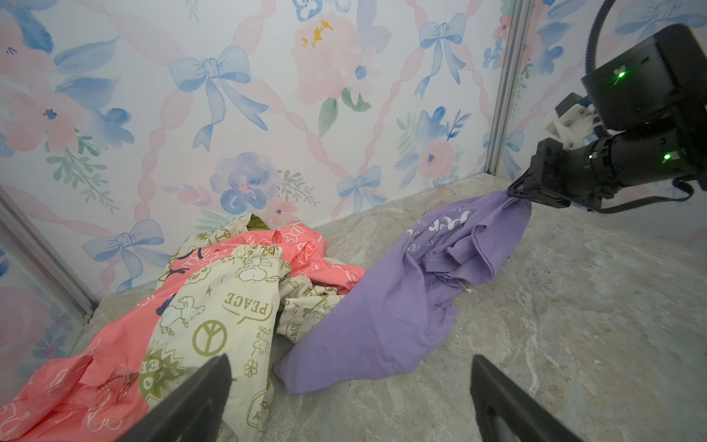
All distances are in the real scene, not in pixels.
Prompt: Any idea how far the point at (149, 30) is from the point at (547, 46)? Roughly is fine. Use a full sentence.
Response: The point at (149, 30) and the point at (547, 46) are 36 inches apart.

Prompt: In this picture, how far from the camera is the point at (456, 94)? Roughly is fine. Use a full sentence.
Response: The point at (456, 94) sits 28 inches from the camera.

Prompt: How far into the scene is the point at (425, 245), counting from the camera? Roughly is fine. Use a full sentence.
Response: The depth of the point at (425, 245) is 18 inches.

